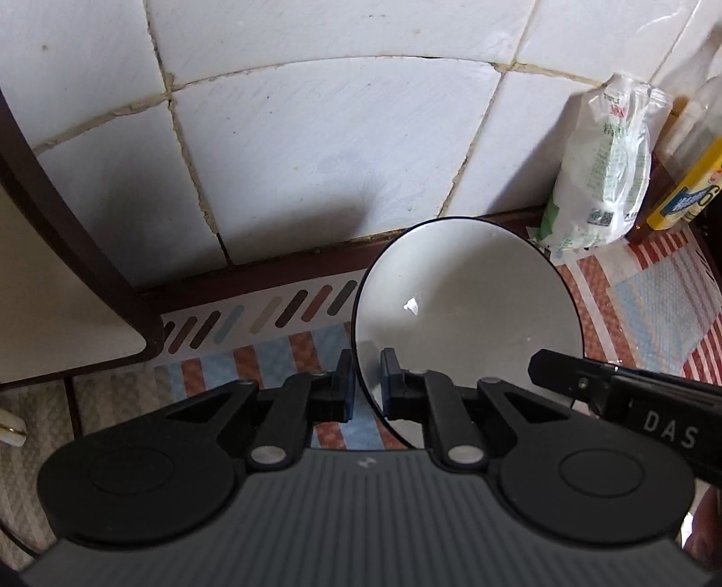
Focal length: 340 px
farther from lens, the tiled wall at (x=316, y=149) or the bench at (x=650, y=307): The bench
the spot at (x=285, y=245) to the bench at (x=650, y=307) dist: 0.324 m
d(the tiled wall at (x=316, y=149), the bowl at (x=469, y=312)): 0.110 m
